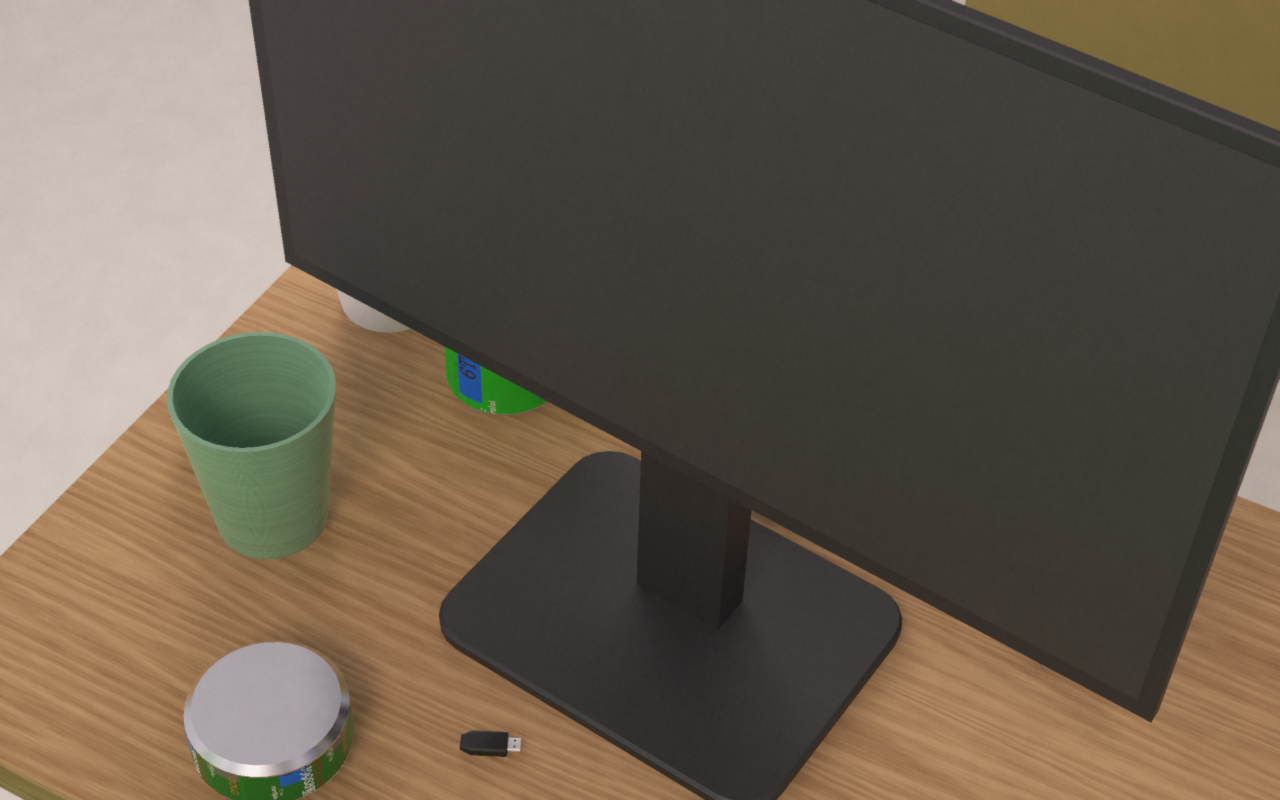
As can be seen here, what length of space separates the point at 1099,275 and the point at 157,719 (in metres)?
0.567

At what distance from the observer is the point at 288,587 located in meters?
1.128

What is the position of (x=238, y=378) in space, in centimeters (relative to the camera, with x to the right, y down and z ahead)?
(-22.7, -1.2, 113.2)

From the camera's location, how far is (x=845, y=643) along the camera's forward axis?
109.8 cm

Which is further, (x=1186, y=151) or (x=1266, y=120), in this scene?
(x=1266, y=120)

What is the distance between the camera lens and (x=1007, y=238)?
79.1 centimetres

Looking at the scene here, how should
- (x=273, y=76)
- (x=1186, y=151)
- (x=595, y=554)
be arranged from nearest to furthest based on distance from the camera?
(x=1186, y=151)
(x=273, y=76)
(x=595, y=554)

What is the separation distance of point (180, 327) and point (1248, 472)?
1.320 meters

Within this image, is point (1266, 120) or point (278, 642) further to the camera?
point (1266, 120)

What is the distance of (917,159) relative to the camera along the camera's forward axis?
0.794m

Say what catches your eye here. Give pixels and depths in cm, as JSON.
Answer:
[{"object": "monitor", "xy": [800, 335], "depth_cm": 89.9}, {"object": "can", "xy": [269, 722], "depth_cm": 102.4}]

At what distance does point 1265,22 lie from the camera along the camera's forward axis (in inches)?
88.29

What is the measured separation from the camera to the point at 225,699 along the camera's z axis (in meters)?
1.033

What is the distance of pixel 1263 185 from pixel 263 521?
0.607 meters

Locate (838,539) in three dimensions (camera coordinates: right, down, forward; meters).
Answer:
(0.097, 0.068, 0.973)

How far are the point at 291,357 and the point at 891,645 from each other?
0.370 metres

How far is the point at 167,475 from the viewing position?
1.184 metres

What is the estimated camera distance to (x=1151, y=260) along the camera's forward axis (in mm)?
755
